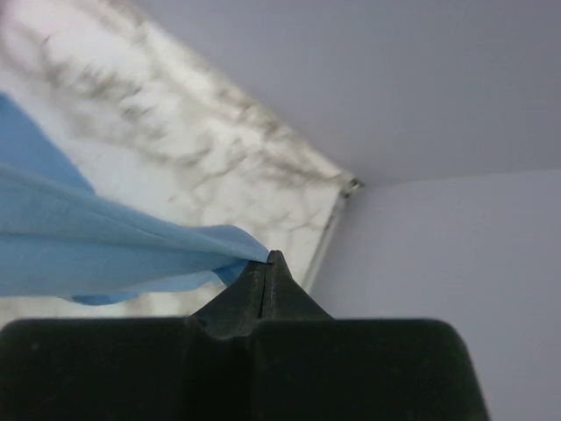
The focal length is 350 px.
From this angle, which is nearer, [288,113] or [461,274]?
[461,274]

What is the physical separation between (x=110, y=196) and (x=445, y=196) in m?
0.407

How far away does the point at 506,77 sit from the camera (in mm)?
284

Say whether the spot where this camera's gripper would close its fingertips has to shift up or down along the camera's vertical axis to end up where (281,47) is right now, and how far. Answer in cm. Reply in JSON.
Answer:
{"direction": "up", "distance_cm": 19.6}

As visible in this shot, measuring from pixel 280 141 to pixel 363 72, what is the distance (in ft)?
0.552

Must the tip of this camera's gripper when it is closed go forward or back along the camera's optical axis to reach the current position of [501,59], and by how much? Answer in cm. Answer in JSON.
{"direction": "forward", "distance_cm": 12.2}

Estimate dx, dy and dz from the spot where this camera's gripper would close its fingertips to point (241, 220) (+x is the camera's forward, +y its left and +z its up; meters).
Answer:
(0.306, 0.048, 0.009)

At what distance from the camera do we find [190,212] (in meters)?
0.419

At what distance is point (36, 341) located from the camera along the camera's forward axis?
3.3 cm

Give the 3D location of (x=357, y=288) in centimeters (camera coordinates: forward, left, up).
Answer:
(48.9, -10.6, -10.9)

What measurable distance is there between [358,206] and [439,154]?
0.574 ft

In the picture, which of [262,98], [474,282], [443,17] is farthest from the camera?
[262,98]

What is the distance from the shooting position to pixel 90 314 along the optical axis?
36.1 cm

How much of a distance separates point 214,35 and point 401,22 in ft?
0.706

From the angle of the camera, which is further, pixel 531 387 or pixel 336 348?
pixel 531 387

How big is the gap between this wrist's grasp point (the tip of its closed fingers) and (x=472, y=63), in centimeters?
25.8

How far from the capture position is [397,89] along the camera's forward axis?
1.151 ft

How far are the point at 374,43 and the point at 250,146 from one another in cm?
20.9

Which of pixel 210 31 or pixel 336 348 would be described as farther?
pixel 210 31

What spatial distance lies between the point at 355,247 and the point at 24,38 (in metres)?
0.473

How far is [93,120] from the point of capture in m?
0.363

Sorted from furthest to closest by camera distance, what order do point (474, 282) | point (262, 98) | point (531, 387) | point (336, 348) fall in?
point (262, 98) > point (474, 282) > point (531, 387) > point (336, 348)

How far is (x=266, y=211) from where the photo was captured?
18.68 inches

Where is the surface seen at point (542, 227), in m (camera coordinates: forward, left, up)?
(0.338, -0.257, -0.015)

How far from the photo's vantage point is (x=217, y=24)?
375 mm

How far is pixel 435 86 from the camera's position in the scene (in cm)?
32.5

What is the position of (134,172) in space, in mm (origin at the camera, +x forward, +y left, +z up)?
(385, 167, 45)
